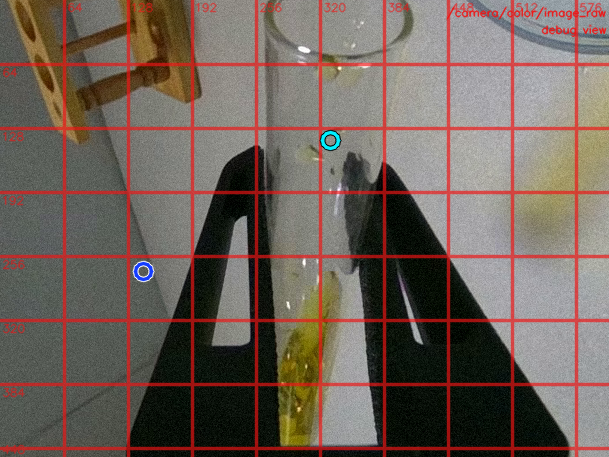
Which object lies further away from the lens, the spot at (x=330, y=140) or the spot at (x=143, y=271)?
The spot at (x=143, y=271)
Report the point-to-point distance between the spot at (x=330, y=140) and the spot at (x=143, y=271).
624mm
